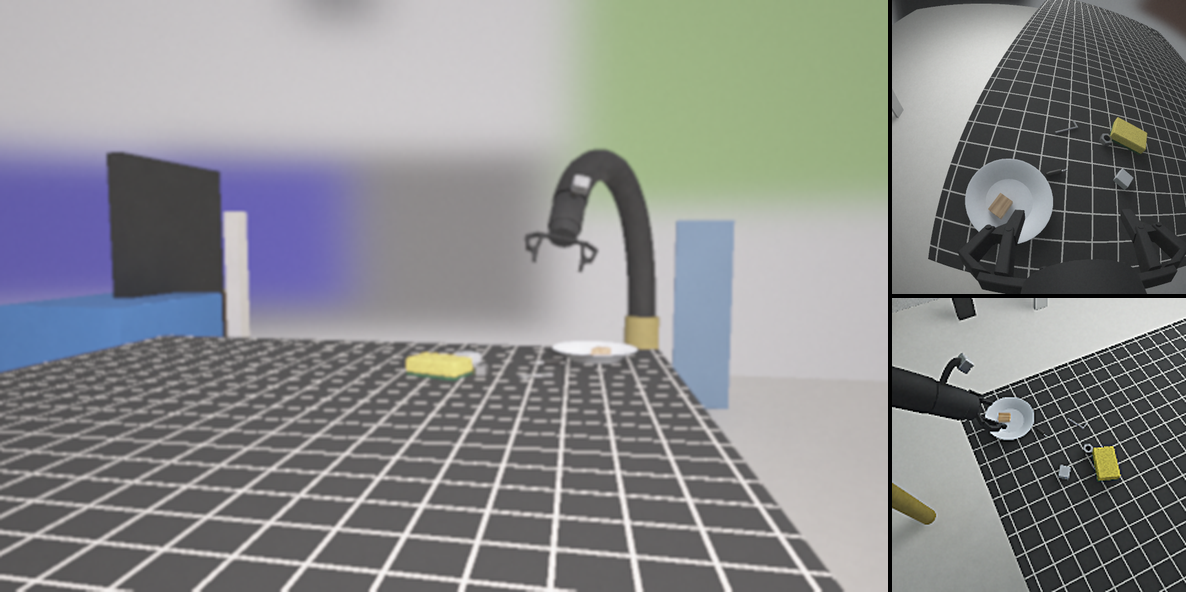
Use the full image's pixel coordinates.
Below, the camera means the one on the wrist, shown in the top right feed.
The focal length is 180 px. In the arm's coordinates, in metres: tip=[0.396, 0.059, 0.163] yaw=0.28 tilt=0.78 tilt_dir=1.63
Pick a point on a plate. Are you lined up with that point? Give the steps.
Plate: pixel (1016, 188)
Going straight down, the gripper lands at: (1046, 231)
Gap right in the picture: about -0.057 m
Gap up in the picture: about 0.073 m
Picture right, in the arm's axes = (cos(yaw), sin(yaw)) = (cos(0.28), sin(0.28)) = (0.961, 0.276)
Picture up, in the arm's axes = (-sin(yaw), cos(yaw)) = (-0.276, 0.961)
Move = gap right * picture right + gap up * picture up = -0.057 * (0.961, 0.276) + 0.073 * (-0.276, 0.961) = (-0.075, 0.054) m
Goal = tip + move = (0.396, 0.059) + (-0.075, 0.054) = (0.321, 0.113) m
Length of the move = sqrt((-0.075)^2 + 0.054^2) = 0.092 m
Lined up (within 0.02 m)? 0.092 >= 0.02, so no
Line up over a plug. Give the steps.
Plug: pixel (1055, 172)
Going straight down, the gripper lands at: (1046, 231)
Gap right in the picture: about 0.012 m
Gap up in the picture: about 0.109 m
Picture right, in the arm's axes = (cos(yaw), sin(yaw)) = (cos(0.28), sin(0.28)) = (0.961, 0.276)
Picture up, in the arm's axes = (-sin(yaw), cos(yaw)) = (-0.276, 0.961)
Move = gap right * picture right + gap up * picture up = 0.012 * (0.961, 0.276) + 0.109 * (-0.276, 0.961) = (-0.019, 0.108) m
Goal = tip + move = (0.396, 0.059) + (-0.019, 0.108) = (0.377, 0.167) m
Length of the move = sqrt((-0.019)^2 + 0.108^2) = 0.110 m
Lined up already (within 0.02 m)? 0.110 >= 0.02, so no
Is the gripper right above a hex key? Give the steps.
Hex key: pixel (1068, 129)
Going straight down, the gripper lands at: (1046, 231)
Gap right in the picture: about 0.039 m
Gap up in the picture: about 0.219 m
Picture right, in the arm's axes = (cos(yaw), sin(yaw)) = (cos(0.28), sin(0.28)) = (0.961, 0.276)
Picture up, in the arm's axes = (-sin(yaw), cos(yaw)) = (-0.276, 0.961)
Move = gap right * picture right + gap up * picture up = 0.039 * (0.961, 0.276) + 0.219 * (-0.276, 0.961) = (-0.023, 0.221) m
Goal = tip + move = (0.396, 0.059) + (-0.023, 0.221) = (0.373, 0.280) m
Length of the move = sqrt((-0.023)^2 + 0.221^2) = 0.222 m
Lined up (within 0.02 m)? 0.222 >= 0.02, so no
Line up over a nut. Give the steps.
Nut: pixel (1107, 138)
Going straight down, the gripper lands at: (1046, 231)
Gap right in the picture: about 0.134 m
Gap up in the picture: about 0.209 m
Picture right, in the arm's axes = (cos(yaw), sin(yaw)) = (cos(0.28), sin(0.28)) = (0.961, 0.276)
Picture up, in the arm's axes = (-sin(yaw), cos(yaw)) = (-0.276, 0.961)
Move = gap right * picture right + gap up * picture up = 0.134 * (0.961, 0.276) + 0.209 * (-0.276, 0.961) = (0.071, 0.238) m
Goal = tip + move = (0.396, 0.059) + (0.071, 0.238) = (0.467, 0.297) m
Length of the move = sqrt(0.071^2 + 0.238^2) = 0.248 m
Lined up already (within 0.02 m)? 0.248 >= 0.02, so no
